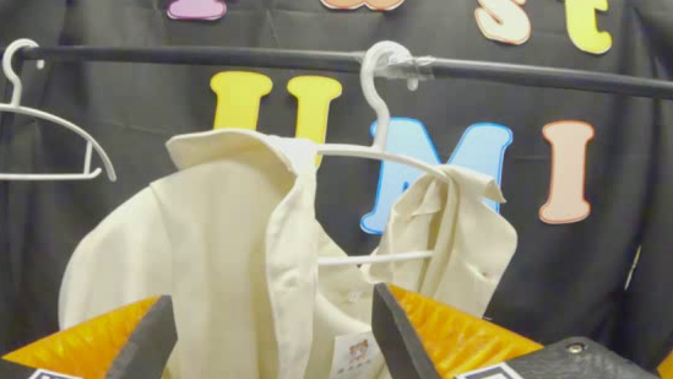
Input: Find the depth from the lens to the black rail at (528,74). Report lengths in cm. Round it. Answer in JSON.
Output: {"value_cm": 34}
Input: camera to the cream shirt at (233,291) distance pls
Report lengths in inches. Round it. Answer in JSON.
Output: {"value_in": 10}
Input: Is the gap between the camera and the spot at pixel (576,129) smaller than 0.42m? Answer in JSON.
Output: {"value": false}
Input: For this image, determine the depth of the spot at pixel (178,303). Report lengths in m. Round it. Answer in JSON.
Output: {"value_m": 0.24}
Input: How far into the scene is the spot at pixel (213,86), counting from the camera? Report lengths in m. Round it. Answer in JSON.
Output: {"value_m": 0.96}
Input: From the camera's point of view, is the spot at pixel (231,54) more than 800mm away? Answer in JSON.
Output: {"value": false}
